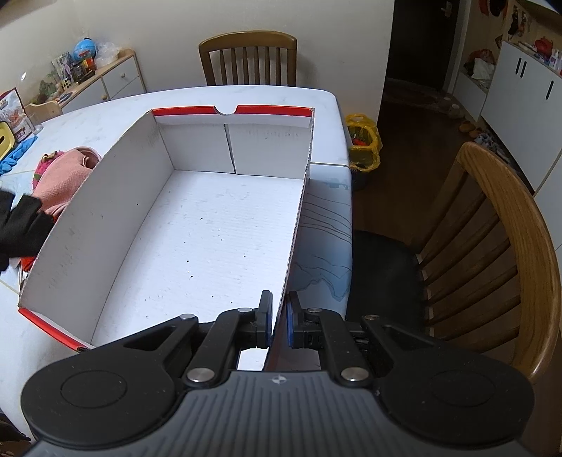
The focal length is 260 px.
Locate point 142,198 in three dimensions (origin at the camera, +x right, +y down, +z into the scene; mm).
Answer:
(-175, -45, 304)

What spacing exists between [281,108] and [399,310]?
50.5cm

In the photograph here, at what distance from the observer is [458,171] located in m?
0.422

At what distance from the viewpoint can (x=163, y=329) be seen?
0.251ft

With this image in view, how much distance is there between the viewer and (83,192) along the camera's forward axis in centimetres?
20.5

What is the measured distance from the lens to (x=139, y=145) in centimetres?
28.0

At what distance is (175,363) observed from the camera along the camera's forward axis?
63 mm

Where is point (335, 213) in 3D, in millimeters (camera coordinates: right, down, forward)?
(66, -23, 303)

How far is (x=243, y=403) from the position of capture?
0.045m

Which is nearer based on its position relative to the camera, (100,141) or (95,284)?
(95,284)

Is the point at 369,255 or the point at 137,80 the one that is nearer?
the point at 369,255

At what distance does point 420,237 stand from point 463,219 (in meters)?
0.168

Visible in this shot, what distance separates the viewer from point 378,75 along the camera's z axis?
1.021 meters

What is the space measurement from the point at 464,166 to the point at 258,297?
44.9 centimetres

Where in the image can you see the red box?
[197,225]

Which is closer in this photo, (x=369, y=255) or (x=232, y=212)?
(x=232, y=212)

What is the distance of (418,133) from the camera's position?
65.93 inches

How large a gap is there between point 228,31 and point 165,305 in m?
1.207
